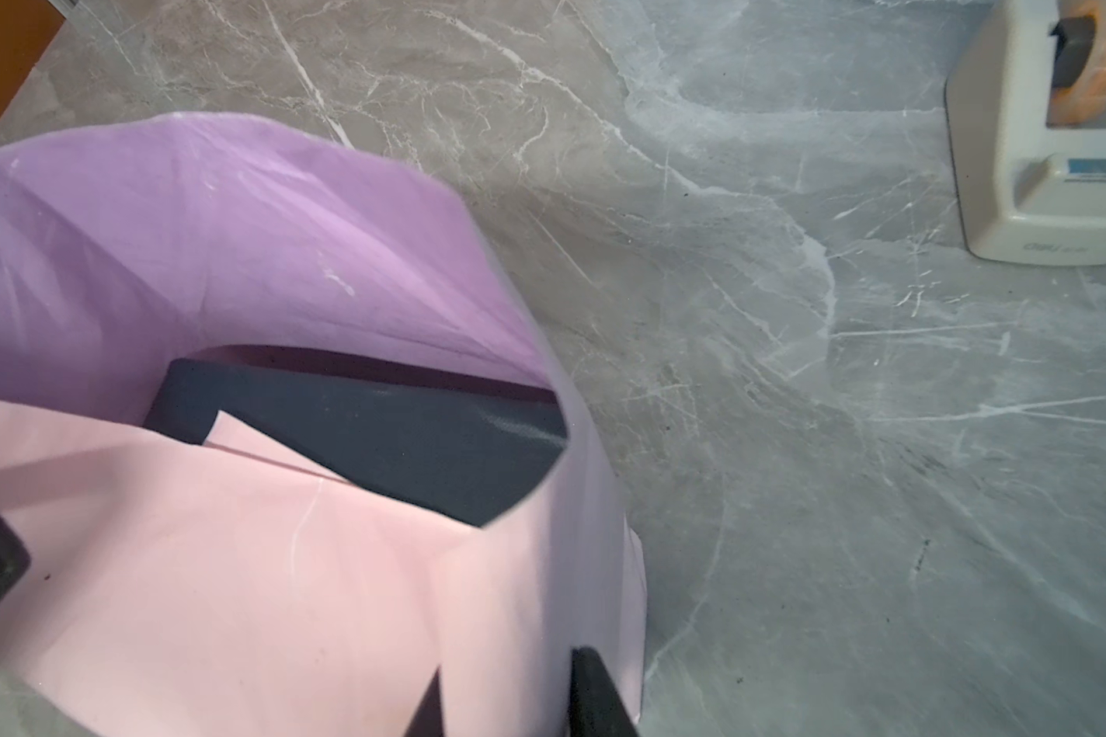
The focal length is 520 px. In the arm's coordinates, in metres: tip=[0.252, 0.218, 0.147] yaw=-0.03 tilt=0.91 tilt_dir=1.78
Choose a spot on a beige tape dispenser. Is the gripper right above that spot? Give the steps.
Beige tape dispenser: at (1055, 81)
Where the gripper would land: (609, 643)
Offset right in the picture: about 0.203 m
Offset up in the picture: about 0.200 m
Picture right, in the arm's axes = (cos(yaw), sin(yaw)) = (cos(-0.03), sin(-0.03)) = (1.000, -0.030)
Picture up, in the arm's axes = (-sin(yaw), cos(yaw)) = (0.030, 1.000)
Move = offset right * picture right + offset up * picture up = 0.203 * (1.000, -0.030) + 0.200 * (0.030, 1.000) = (0.209, 0.194) m
Target = tip + move = (0.252, 0.218) + (0.209, 0.194) = (0.461, 0.412) m
Length of the move = sqrt(0.209^2 + 0.194^2) = 0.285 m
Lined up (within 0.02 m)? 0.285 >= 0.02, so no
